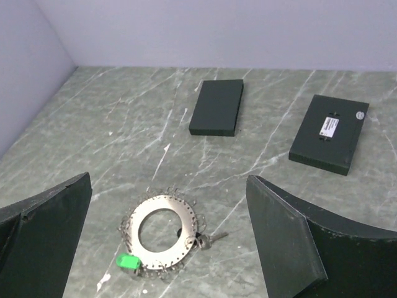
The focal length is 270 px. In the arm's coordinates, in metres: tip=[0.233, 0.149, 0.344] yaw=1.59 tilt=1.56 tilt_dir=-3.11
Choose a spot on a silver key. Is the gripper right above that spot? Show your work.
Silver key: at (209, 239)
Spot straight below the gripper: (243, 297)
Offset right in the image ≈ -0.044 m
Offset up in the image ≈ 0.090 m
Image right, in the arm's axes = (cos(yaw), sin(yaw)) = (cos(1.59), sin(1.59)) = (-0.019, 1.000)
Image up, in the arm's axes = (-sin(yaw), cos(yaw)) = (-1.000, -0.019)
Move = offset right · image right + offset up · image up = -0.044 · (-0.019, 1.000) + 0.090 · (-1.000, -0.019) = (-0.089, -0.046) m
Target = tip + move = (0.233, 0.149) + (-0.089, -0.046) = (0.144, 0.103) m
Length of the move = √((-0.089)² + (-0.046)²) = 0.100 m
Lined up (within 0.02 m)? 0.100 ≥ 0.02, so no
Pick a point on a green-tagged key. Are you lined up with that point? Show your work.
Green-tagged key: at (127, 261)
Spot straight below the gripper: (243, 297)
Offset right in the image ≈ -0.190 m
Offset up in the image ≈ 0.062 m
Image right, in the arm's axes = (cos(yaw), sin(yaw)) = (cos(1.59), sin(1.59)) = (-0.019, 1.000)
Image up, in the arm's axes = (-sin(yaw), cos(yaw)) = (-1.000, -0.019)
Move = offset right · image right + offset up · image up = -0.190 · (-0.019, 1.000) + 0.062 · (-1.000, -0.019) = (-0.058, -0.191) m
Target = tip + move = (0.233, 0.149) + (-0.058, -0.191) = (0.175, -0.042) m
Length of the move = √((-0.058)² + (-0.191)²) = 0.200 m
Lined up (within 0.02 m)? 0.200 ≥ 0.02, so no
